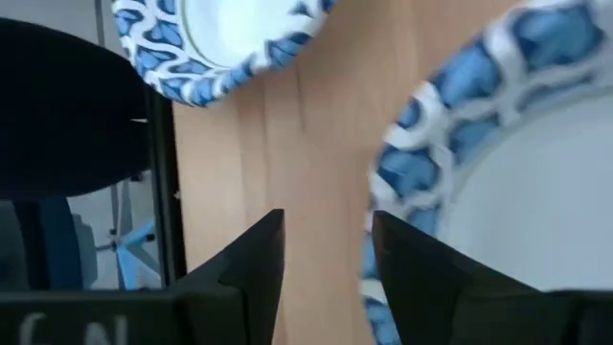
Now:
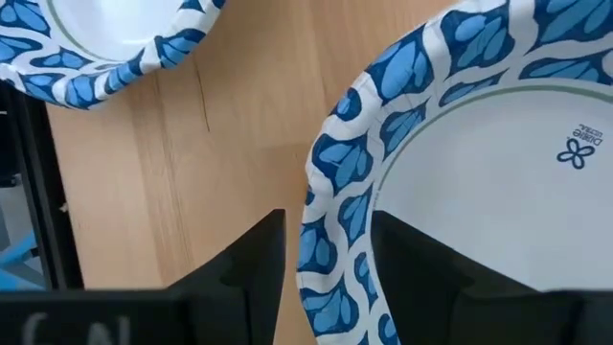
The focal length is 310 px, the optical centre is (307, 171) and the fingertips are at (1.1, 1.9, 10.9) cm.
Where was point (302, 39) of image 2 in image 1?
[402, 38]
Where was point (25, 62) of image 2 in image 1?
[164, 69]
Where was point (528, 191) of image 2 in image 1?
out of view
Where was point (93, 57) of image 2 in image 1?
[212, 64]
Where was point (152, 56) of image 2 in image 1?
[263, 58]
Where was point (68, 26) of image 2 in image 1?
[196, 40]
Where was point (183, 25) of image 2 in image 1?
[291, 28]
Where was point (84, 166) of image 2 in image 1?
[196, 159]
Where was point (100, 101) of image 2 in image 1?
[216, 99]
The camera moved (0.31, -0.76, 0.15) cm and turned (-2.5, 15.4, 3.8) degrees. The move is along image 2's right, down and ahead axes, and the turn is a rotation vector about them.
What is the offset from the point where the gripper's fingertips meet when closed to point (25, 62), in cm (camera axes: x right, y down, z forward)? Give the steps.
Match in image 1: (164, 69)
Lens distortion: small
With the camera's turn undone = (164, 69) rotated by (2.5, -15.4, -3.8) degrees = (32, 47)
Parallax in y = 47 - 62 = -15 px
Pixels from centre = 47 - 171 = -124 px
Depth = (focal length · move down - pixels from centre · move ahead) / parallax = (310 · (-0.76) - (-124) · 0.15) / (-15) = (-235.6 - (-18.6)) / (-15) = -217 / (-15) = 14.5 cm
Right of the camera ≈ -13.4 cm
Down from the camera ≈ -5.1 cm
From the fingertips = (right, down, depth) - fingertips = (-13.4, -5.1, 14.5) - (1.1, 1.9, 10.9) = (-14.5, -7.0, 3.6) cm
Is that point where the fingertips would close? no
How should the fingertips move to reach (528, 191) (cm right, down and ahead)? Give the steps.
Match in image 1: out of view, so can't triangulate
Depth ≈ 13.8 cm
Right of the camera ≈ 10.0 cm
Down from the camera ≈ 0.9 cm
From the fingertips = (right, down, depth) - fingertips = (10.0, 0.9, 13.8) - (1.1, 1.9, 10.9) = (8.9, -1.0, 2.9) cm
Is that point where the fingertips would close? no
